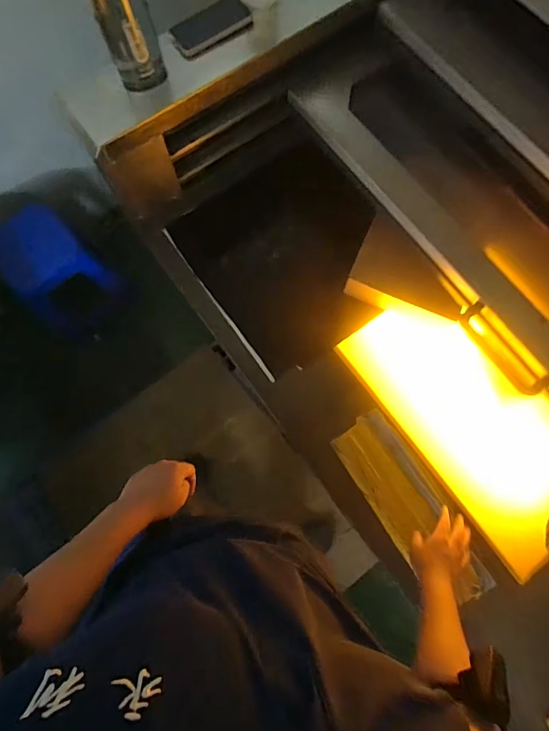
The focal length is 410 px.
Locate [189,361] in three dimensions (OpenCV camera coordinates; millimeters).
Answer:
(-374, -19, 1805)

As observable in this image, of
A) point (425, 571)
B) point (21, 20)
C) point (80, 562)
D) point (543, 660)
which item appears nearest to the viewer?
point (80, 562)

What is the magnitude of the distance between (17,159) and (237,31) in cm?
116.9

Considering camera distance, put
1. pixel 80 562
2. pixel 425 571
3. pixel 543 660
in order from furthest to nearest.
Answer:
pixel 543 660
pixel 425 571
pixel 80 562

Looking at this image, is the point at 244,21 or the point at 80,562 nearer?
the point at 80,562

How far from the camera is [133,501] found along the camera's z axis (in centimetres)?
56.1

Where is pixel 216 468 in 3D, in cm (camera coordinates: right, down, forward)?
(-24.8, 44.0, 175.1)

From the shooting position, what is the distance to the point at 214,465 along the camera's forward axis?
174.8cm

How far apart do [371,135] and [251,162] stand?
0.931 ft

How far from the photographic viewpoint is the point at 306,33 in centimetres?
85.4

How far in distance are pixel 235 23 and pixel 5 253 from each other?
1.300 meters

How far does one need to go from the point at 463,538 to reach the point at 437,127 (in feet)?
2.805

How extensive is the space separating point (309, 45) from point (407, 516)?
3.305 ft

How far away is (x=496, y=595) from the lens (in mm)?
831

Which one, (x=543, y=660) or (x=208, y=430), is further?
(x=208, y=430)

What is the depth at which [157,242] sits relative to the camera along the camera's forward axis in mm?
1086

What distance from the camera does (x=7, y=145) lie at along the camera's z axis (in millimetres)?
1537

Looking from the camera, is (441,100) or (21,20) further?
(21,20)

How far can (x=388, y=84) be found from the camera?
878mm

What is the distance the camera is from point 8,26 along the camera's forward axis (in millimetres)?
1375

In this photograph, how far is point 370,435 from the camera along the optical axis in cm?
89.3

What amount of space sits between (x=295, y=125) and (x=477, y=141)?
0.395m

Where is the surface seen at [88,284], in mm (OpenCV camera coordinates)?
(-765, -335, 1682)
